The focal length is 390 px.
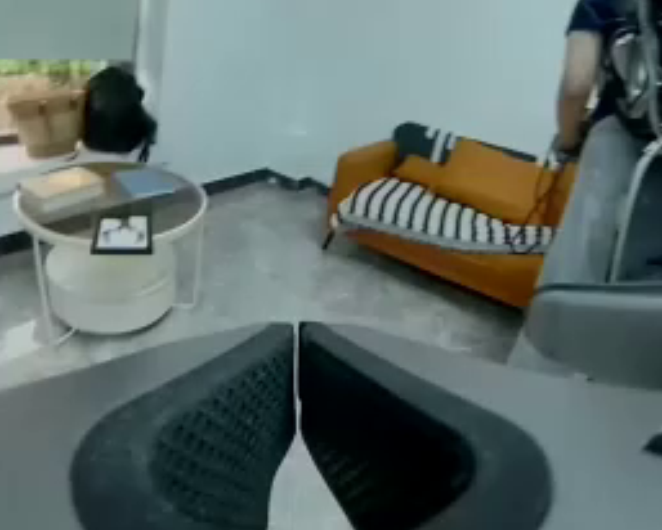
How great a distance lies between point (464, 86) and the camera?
6.600 feet

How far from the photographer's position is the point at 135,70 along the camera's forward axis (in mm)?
1723

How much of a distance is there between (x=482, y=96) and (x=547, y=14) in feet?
1.897

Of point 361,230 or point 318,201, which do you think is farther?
point 318,201

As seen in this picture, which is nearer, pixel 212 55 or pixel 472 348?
pixel 472 348

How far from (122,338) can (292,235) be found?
44.59 inches

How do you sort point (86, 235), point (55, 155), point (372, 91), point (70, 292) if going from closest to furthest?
point (86, 235), point (70, 292), point (55, 155), point (372, 91)

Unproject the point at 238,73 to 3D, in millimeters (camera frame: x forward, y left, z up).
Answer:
(2069, 552, 1121)

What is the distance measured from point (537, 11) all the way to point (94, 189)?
225.0cm

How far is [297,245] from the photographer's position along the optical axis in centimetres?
212.5

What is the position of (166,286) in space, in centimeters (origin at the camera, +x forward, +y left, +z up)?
(136.3, 58.2, -9.9)

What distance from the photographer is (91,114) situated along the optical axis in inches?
57.63

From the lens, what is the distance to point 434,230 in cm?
172.0

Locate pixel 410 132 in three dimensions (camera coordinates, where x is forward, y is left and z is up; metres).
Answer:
(2.228, -0.492, 0.772)

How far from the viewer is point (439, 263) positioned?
179.4 centimetres

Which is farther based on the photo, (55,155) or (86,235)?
(55,155)

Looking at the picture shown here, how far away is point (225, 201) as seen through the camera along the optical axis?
2.387 meters

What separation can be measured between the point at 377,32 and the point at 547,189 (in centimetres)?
134.5

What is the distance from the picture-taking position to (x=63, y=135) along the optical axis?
56.25 inches

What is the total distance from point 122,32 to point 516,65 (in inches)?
84.04

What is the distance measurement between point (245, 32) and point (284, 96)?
633 mm

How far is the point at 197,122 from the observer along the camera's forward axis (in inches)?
78.99

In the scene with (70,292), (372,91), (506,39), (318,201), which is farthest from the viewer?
(318,201)
